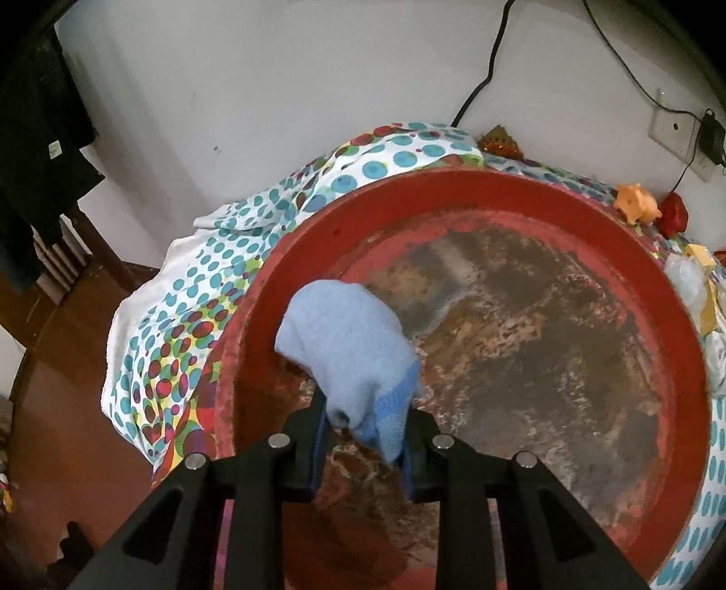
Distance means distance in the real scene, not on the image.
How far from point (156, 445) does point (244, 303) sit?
0.243 m

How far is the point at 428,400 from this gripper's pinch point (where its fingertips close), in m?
0.038

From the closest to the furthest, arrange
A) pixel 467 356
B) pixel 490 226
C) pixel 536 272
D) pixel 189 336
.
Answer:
pixel 467 356 < pixel 536 272 < pixel 490 226 < pixel 189 336

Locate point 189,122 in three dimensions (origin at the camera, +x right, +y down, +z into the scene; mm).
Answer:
(-339, -384, 384)

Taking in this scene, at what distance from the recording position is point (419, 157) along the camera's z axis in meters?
0.244

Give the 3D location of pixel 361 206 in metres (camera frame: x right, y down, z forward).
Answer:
(0.003, -0.075, 0.185)

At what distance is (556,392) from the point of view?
12.4 centimetres

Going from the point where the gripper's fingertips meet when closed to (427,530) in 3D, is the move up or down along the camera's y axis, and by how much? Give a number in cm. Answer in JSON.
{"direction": "down", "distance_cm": 6.4}

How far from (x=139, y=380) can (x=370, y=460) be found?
0.333 meters

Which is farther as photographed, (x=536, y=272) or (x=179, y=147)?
(x=179, y=147)

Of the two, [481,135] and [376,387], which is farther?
[481,135]

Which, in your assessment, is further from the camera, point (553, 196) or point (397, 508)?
point (553, 196)

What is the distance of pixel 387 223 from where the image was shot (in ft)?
0.669

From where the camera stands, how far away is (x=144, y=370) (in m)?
0.275

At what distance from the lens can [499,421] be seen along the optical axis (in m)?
0.122

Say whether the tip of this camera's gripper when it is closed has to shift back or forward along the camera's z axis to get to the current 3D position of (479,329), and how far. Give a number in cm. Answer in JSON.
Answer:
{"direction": "forward", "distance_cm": 2.3}

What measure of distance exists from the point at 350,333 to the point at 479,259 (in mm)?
128

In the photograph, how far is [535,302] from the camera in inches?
6.26

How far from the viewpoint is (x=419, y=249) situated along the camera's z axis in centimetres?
19.4

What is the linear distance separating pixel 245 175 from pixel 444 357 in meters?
0.525

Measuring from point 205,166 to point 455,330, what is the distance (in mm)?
603

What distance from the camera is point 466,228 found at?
0.666 feet

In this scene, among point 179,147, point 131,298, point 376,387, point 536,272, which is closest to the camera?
point 376,387

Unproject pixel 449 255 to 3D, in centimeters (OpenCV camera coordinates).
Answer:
(6.5, -4.1, 18.9)

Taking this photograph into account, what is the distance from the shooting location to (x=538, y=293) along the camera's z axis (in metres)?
0.163

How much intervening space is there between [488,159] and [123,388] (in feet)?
1.880

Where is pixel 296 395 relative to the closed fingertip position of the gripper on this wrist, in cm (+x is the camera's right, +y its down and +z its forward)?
(-3.2, 0.8, 0.9)
